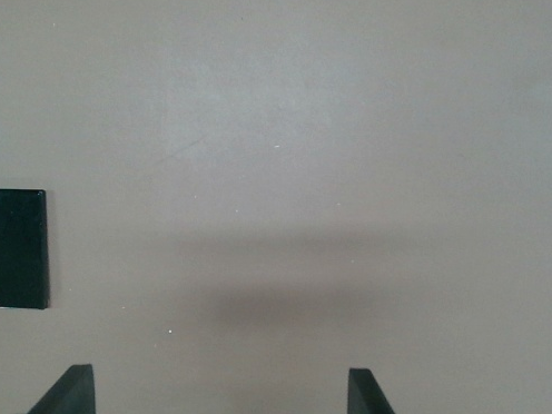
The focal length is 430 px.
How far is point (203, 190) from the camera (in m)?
0.543
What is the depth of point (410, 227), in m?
0.543
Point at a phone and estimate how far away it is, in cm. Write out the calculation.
Pixel: (18, 210)
Endpoints: (16, 189), (21, 307)
Apparent size = √((21 − 16)² + (307 − 189)²) = 118 px
Actual size ≈ 15.4 cm
Distance = focal length × actual size ÷ apparent size = 430 × 15.4 ÷ 118 = 56.1 cm
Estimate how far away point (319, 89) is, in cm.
52.3
